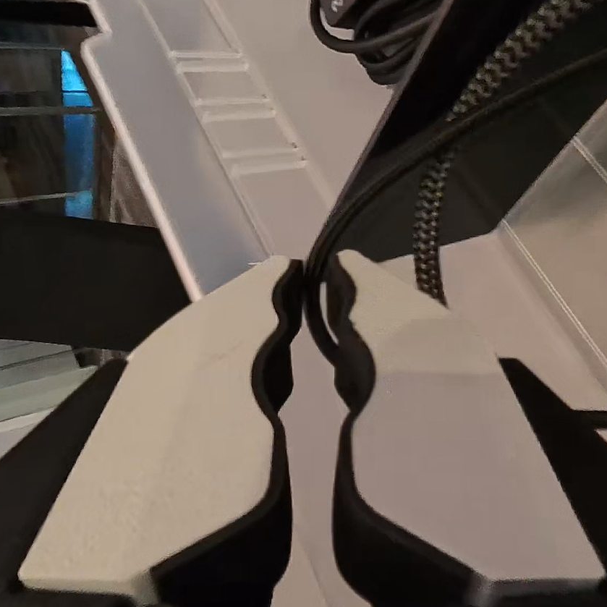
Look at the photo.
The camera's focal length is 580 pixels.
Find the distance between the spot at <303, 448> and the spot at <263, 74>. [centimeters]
approximately 13.3 centimeters
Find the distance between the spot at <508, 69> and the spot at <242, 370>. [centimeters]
approximately 7.4 centimeters
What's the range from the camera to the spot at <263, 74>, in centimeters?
approximately 20.5 centimeters
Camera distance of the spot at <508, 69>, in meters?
approximately 0.109 meters
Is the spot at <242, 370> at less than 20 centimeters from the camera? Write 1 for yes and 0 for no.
1
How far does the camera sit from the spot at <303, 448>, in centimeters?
approximately 13.8 centimeters
